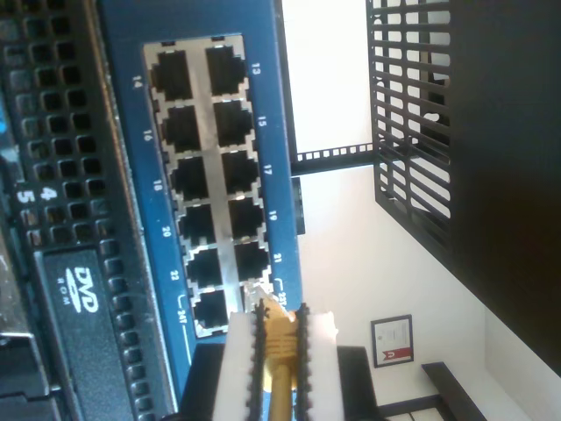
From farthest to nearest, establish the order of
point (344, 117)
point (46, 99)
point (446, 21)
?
point (344, 117)
point (446, 21)
point (46, 99)

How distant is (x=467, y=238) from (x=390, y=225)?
8.568 ft

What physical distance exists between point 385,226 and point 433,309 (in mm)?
574

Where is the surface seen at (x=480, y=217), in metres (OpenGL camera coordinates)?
(0.133, -0.007, -0.369)

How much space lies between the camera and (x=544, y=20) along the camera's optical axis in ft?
0.877

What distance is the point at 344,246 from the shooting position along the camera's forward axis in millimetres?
2999

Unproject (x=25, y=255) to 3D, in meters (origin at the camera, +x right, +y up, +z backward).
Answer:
(-0.068, -0.012, -0.140)

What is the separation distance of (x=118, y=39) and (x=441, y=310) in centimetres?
316.0

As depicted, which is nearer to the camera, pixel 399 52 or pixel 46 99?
pixel 46 99

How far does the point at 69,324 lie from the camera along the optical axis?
14.7cm

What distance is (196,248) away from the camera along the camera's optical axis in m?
0.158

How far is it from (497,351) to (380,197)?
2.878m

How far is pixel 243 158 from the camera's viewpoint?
0.152 meters

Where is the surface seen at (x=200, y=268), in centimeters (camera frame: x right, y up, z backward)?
(-2.6, -1.8, -16.1)

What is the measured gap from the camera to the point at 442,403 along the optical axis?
10.080ft

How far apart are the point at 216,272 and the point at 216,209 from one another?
0.80 inches

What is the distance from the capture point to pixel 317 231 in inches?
117.12

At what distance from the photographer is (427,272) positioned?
3.033 m

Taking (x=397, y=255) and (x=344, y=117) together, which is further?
(x=397, y=255)

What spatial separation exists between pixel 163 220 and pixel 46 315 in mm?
40

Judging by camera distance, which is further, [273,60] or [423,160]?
[423,160]

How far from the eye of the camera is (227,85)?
0.145 meters

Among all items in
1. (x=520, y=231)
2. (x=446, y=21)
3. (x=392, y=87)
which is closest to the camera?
(x=520, y=231)
